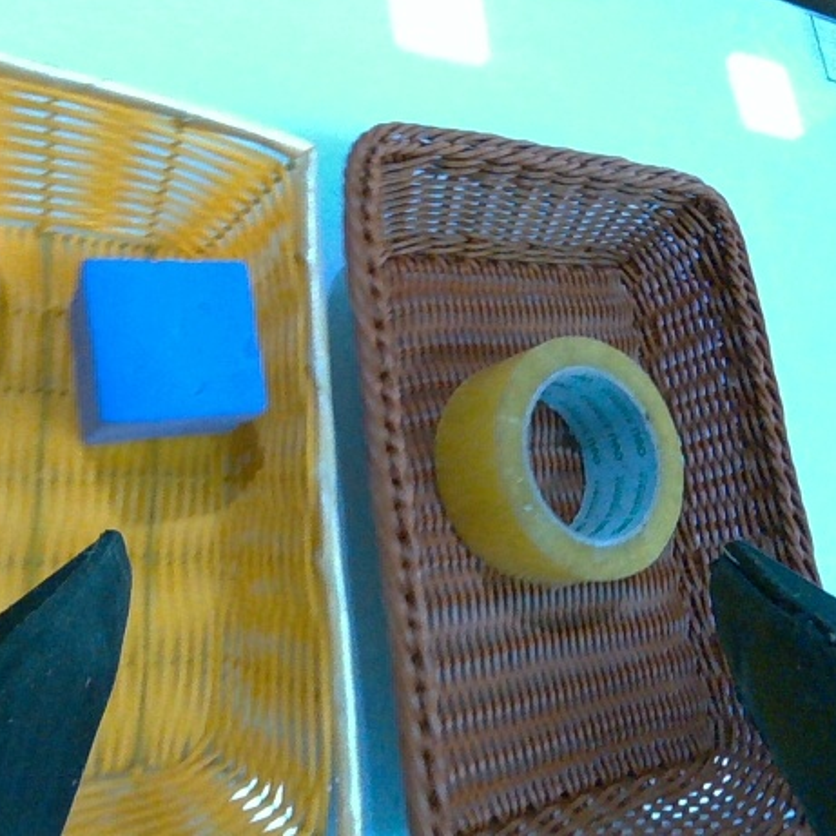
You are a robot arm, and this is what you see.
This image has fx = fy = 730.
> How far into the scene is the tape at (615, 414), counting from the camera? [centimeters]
35.5
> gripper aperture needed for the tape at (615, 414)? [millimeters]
119
